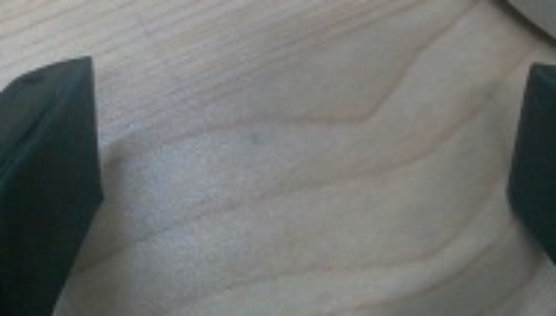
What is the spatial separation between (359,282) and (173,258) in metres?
0.036

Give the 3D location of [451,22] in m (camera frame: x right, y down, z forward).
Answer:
(0.041, -0.032, 0.150)

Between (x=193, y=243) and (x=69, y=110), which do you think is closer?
(x=69, y=110)

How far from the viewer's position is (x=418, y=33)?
5.83 inches

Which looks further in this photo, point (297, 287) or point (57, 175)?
point (297, 287)

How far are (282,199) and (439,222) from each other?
0.105 ft

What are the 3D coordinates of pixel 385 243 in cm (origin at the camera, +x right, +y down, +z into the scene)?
(2.1, 1.7, 13.1)

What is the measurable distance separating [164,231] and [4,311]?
60 millimetres

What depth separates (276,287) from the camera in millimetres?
125

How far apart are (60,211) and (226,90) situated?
0.063 m

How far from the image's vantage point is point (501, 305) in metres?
0.128

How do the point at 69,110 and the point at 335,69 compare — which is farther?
the point at 335,69

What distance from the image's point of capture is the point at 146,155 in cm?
13.1

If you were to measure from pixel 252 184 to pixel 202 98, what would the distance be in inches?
0.85

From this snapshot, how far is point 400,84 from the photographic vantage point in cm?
14.3

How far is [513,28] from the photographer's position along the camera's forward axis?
0.489ft

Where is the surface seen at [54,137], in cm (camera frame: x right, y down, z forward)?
(-2.8, -0.3, 7.9)

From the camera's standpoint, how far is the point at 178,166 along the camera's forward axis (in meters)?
0.132

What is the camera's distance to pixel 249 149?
13.4 centimetres

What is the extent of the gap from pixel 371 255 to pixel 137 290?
0.045 metres

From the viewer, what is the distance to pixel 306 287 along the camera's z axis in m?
0.126
